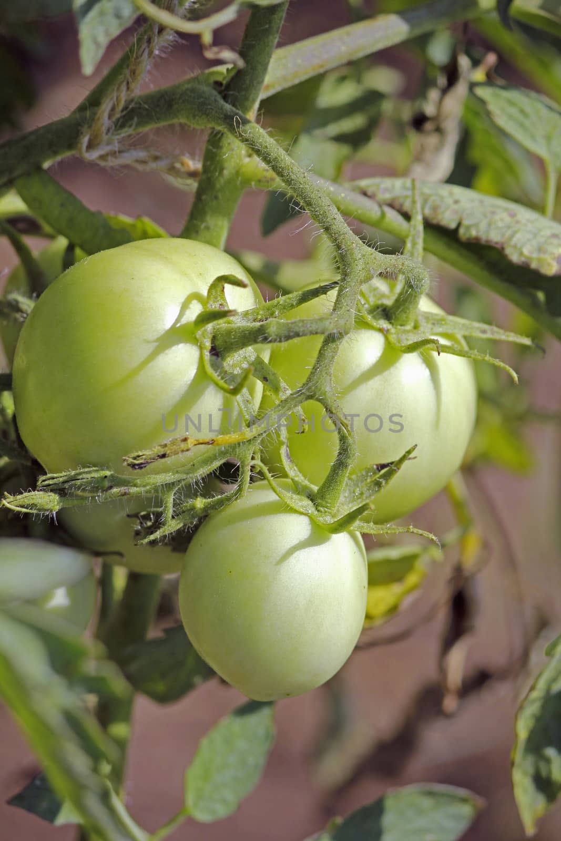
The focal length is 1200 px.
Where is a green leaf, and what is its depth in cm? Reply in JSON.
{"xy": [329, 134], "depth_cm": 33.9}
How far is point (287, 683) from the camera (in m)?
0.230
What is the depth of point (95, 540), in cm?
25.2
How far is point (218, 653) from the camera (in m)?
0.229
